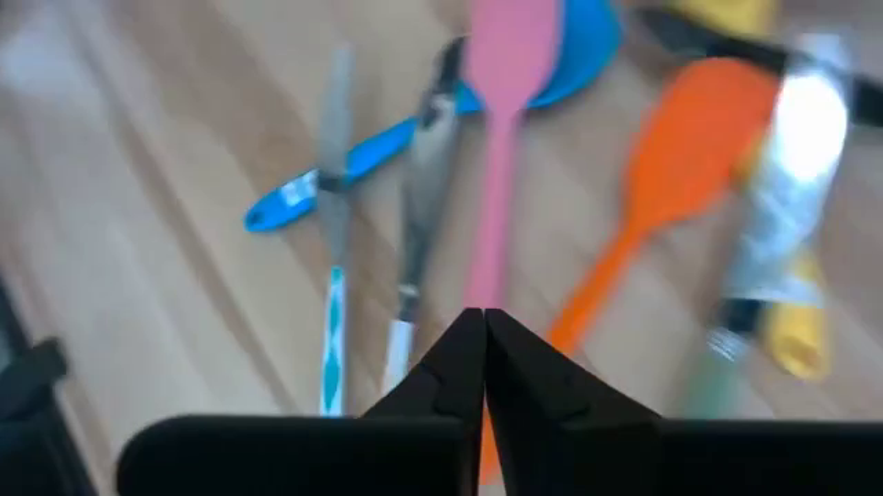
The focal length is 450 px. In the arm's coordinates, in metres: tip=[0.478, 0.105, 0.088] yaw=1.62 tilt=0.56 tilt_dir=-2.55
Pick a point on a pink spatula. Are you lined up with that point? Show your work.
Pink spatula: at (516, 25)
Where the gripper would land: (531, 314)
Gap right in the image ≈ -0.002 m
Gap up in the image ≈ 0.123 m
Image right, in the arm's axes = (cos(yaw), sin(yaw)) = (cos(1.62), sin(1.62)) = (-0.049, 0.999)
Image up, in the arm's axes = (-sin(yaw), cos(yaw)) = (-0.999, -0.049)
Move = gap right * image right + gap up * image up = -0.002 * (-0.049, 0.999) + 0.123 * (-0.999, -0.049) = (-0.123, -0.008) m
New position = tip + move = (0.478, 0.105) + (-0.123, -0.008) = (0.355, 0.097) m
Distance to move = sqrt((-0.123)^2 + (-0.008)^2) = 0.123 m
Lined up (within 0.02 m)? 0.123 >= 0.02, so no
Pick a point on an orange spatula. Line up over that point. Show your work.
Orange spatula: at (719, 97)
Where the gripper would land: (531, 314)
Gap right in the image ≈ 0.075 m
Gap up in the image ≈ 0.085 m
Image right, in the arm's axes = (cos(yaw), sin(yaw)) = (cos(1.62), sin(1.62)) = (-0.049, 0.999)
Image up, in the arm's axes = (-sin(yaw), cos(yaw)) = (-0.999, -0.049)
Move = gap right * image right + gap up * image up = 0.075 * (-0.049, 0.999) + 0.085 * (-0.999, -0.049) = (-0.089, 0.071) m
New position = tip + move = (0.478, 0.105) + (-0.089, 0.071) = (0.389, 0.176) m
Distance to move = sqrt((-0.089)^2 + 0.071^2) = 0.114 m
Lined up already (within 0.02 m)? 0.114 >= 0.02, so no
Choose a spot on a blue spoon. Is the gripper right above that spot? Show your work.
Blue spoon: at (593, 33)
Where the gripper would land: (531, 314)
Gap right in the image ≈ 0.030 m
Gap up in the image ≈ 0.120 m
Image right, in the arm's axes = (cos(yaw), sin(yaw)) = (cos(1.62), sin(1.62)) = (-0.049, 0.999)
Image up, in the arm's axes = (-sin(yaw), cos(yaw)) = (-0.999, -0.049)
Move = gap right * image right + gap up * image up = 0.030 * (-0.049, 0.999) + 0.120 * (-0.999, -0.049) = (-0.121, 0.024) m
New position = tip + move = (0.478, 0.105) + (-0.121, 0.024) = (0.357, 0.129) m
Distance to move = sqrt((-0.121)^2 + 0.024^2) = 0.123 m
Lined up (within 0.02 m)? 0.123 >= 0.02, so no
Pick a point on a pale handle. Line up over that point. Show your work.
Pale handle: at (333, 390)
Where the gripper would land: (531, 314)
Gap right in the image ≈ -0.092 m
Gap up in the image ≈ -0.038 m
Image right, in the arm's axes = (cos(yaw), sin(yaw)) = (cos(1.62), sin(1.62)) = (-0.049, 0.999)
Image up, in the arm's axes = (-sin(yaw), cos(yaw)) = (-0.999, -0.049)
Move = gap right * image right + gap up * image up = -0.092 * (-0.049, 0.999) + (-0.038) * (-0.999, -0.049) = (0.042, -0.090) m
New position = tip + move = (0.478, 0.105) + (0.042, -0.090) = (0.520, 0.015) m
Distance to move = sqrt(0.042^2 + (-0.090)^2) = 0.099 m
Lined up already (within 0.02 m)? 0.099 >= 0.02, so no
